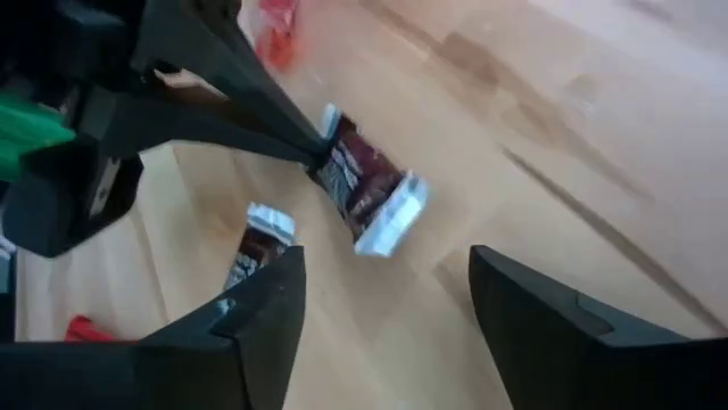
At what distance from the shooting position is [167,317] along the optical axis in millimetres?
200

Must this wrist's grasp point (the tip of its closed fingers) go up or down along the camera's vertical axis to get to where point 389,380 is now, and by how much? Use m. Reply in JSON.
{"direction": "down", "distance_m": 0.041}

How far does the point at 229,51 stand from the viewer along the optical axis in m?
0.14

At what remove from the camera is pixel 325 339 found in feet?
0.46

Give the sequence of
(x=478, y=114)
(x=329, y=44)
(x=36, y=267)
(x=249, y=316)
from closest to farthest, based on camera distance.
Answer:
(x=249, y=316) < (x=478, y=114) < (x=329, y=44) < (x=36, y=267)

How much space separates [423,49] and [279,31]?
9.3 centimetres

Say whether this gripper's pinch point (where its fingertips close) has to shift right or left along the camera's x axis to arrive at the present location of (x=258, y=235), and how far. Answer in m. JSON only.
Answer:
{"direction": "left", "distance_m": 0.056}

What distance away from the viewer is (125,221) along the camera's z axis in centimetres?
25.8

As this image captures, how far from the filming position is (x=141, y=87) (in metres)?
0.14

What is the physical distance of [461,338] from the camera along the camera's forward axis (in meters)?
0.11

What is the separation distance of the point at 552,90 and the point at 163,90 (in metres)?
0.14

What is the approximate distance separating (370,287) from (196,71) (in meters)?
0.10

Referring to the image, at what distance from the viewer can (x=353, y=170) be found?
141 millimetres

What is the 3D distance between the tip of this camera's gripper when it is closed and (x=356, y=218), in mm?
28

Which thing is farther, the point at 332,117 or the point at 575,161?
the point at 332,117

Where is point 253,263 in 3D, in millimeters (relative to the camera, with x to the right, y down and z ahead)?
(-48, 27, 162)

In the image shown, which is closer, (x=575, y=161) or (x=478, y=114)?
(x=575, y=161)

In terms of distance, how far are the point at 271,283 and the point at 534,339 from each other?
0.06 meters

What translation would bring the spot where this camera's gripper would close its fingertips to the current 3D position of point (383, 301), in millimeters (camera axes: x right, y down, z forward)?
(-3, 16, 22)

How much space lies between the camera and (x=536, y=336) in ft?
0.24

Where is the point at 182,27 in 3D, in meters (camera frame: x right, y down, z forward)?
(-0.062, -0.060, 0.127)

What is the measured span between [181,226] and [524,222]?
186 mm

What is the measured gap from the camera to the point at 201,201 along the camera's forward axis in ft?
0.69

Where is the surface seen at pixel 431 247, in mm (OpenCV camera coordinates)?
(24, 15, 127)

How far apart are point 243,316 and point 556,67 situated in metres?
0.12

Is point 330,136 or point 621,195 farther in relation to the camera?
point 330,136

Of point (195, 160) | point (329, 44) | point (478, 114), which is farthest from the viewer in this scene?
point (195, 160)
